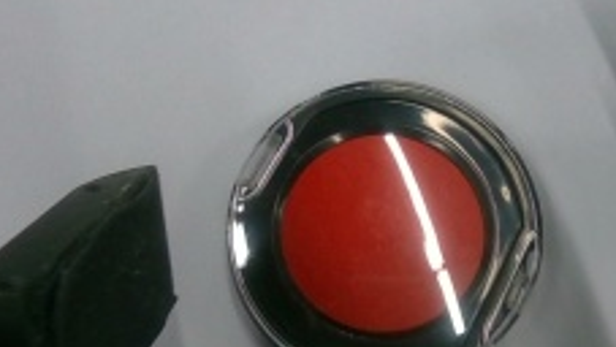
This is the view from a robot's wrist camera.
The actual distance between the spot at (x=356, y=88) and the spot at (x=207, y=313) is close to 5.5 cm.
The depth of the spot at (x=516, y=304) exceeds that of the spot at (x=93, y=210) by 2.4 cm.
Of the spot at (x=413, y=334) and the spot at (x=107, y=109), the camera is closer to the spot at (x=413, y=334).
The distance from the camera to the spot at (x=356, y=88) is 12.4 cm.
The spot at (x=142, y=153) has a depth from the camera of 13.2 cm.
